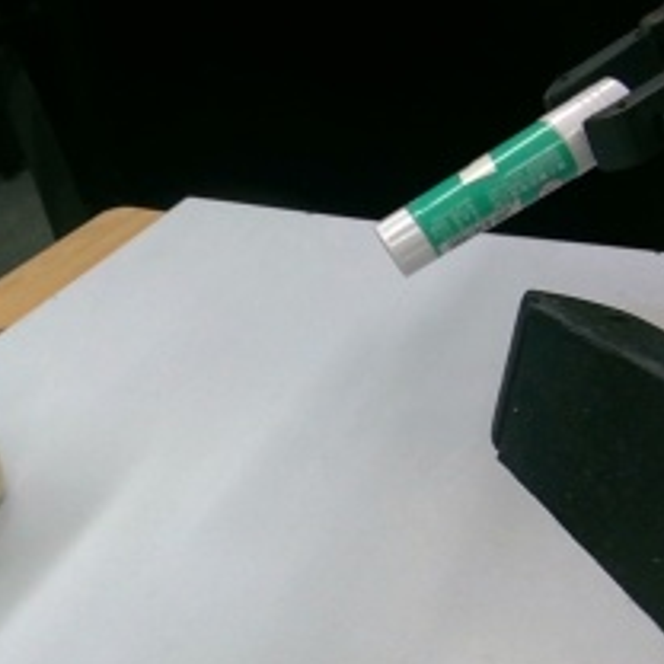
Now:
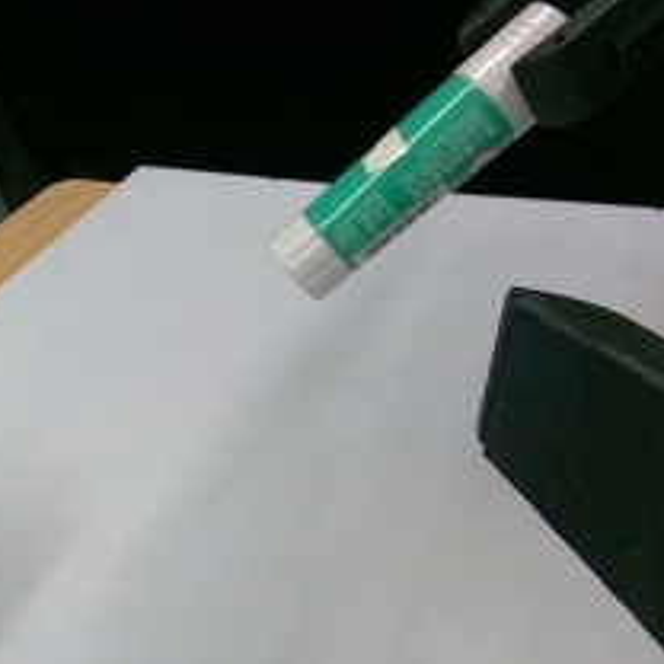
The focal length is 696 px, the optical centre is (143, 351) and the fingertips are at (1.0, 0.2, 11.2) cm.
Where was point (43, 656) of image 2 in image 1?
[88, 582]
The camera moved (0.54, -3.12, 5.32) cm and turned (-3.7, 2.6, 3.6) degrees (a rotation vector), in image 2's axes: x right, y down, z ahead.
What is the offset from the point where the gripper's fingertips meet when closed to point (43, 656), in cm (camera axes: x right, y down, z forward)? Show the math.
Same point in image 1: (88, 582)
Lens distortion: small
With the camera's turn undone = (88, 582) rotated by (3.7, -2.6, -3.6) degrees = (70, 538)
Parallax in y = 538 - 656 = -118 px
Pixels from centre = 538 - 351 = 187 px
Depth = (focal length * move down - pixels from centre * move ahead) / parallax = (696 * (-3.12) - 187 * 5.32) / (-118) = (-2171.52 - 994.84) / (-118) = -3166.36 / (-118) = 26.8 cm
Right of the camera = (x - centre x) * depth / focal length = (43 - 143) * 26.8 / 696 = -3.9 cm
Down from the camera = (y - centre y) * depth / focal length = (656 - 351) * 26.8 / 696 = 11.7 cm
Offset = (right, down, depth) - fingertips = (-3.9, 11.7, 26.8) - (1.0, 0.2, 11.2) = (-4.9, 11.5, 15.6) cm
Between the fingers? no
